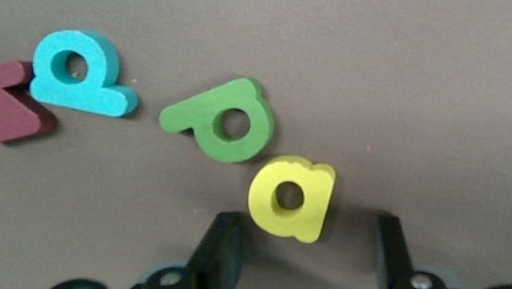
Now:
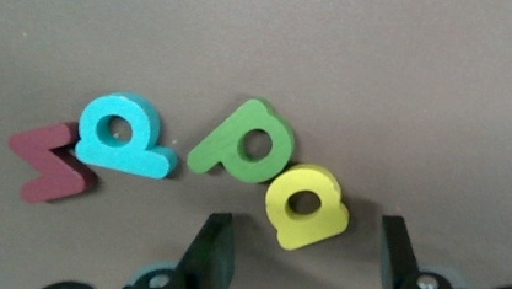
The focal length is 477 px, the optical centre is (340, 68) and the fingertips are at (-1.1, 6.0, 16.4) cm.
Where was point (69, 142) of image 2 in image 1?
[23, 80]
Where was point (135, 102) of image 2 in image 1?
[91, 38]
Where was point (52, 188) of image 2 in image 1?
[7, 129]
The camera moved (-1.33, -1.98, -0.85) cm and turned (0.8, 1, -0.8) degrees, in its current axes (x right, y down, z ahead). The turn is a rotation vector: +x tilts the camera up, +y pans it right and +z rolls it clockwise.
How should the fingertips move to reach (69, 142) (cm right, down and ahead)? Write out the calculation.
In image 1: (23, 80)
Lens distortion: small
Corrected for the turn = (23, 80) rotated by (-0.8, -1, 0.8) degrees = (11, 82)
Shift in y = 82 - 142 = -60 px
Pixels from centre = 82 - 68 = 14 px
Depth = (focal length · move down - pixels from centre · move ahead) / shift = (477 · (-1.98) - 14 · (-0.85)) / (-60) = (-944.46 - (-11.9)) / (-60) = -932.56 / (-60) = 15.5 cm
Right of the camera = (x - centre x) · depth / focal length = (69 - 340) · 15.5 / 477 = -8.8 cm
Down from the camera = (y - centre y) · depth / focal length = (142 - 68) · 15.5 / 477 = 2.4 cm
Offset = (right, down, depth) - fingertips = (-8.8, 2.4, 15.5) - (-1.1, 6.0, 16.4) = (-7.7, -3.6, -0.9) cm
Would the fingertips close on that exact spot? no
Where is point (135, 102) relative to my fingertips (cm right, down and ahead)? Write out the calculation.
In image 1: (91, 38)
Lens distortion: small
Corrected for the turn = (91, 38) rotated by (-0.8, -1, 0.8) degrees = (81, 41)
Shift in y = 41 - 102 = -61 px
Pixels from centre = 41 - 68 = -27 px
Depth = (focal length · move down - pixels from centre · move ahead) / shift = (477 · (-1.98) - (-27) · (-0.85)) / (-61) = (-944.46 - 22.95) / (-61) = -967.41 / (-61) = 15.9 cm
Right of the camera = (x - centre x) · depth / focal length = (135 - 340) · 15.9 / 477 = -6.8 cm
Down from the camera = (y - centre y) · depth / focal length = (102 - 68) · 15.9 / 477 = 1.1 cm
Offset = (right, down, depth) - fingertips = (-6.8, 1.1, 15.9) - (-1.1, 6.0, 16.4) = (-5.7, -4.9, -0.5) cm
Would the fingertips close on that exact spot? no
